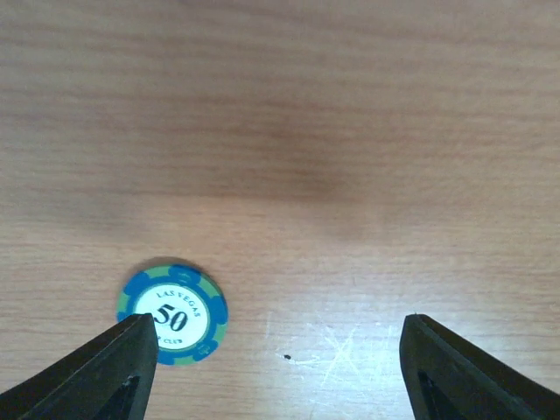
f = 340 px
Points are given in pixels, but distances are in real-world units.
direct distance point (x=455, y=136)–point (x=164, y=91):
9 cm
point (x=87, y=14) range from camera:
10 cm
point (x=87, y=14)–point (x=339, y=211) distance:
10 cm
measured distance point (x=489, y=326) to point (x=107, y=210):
14 cm
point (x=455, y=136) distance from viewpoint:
11 cm
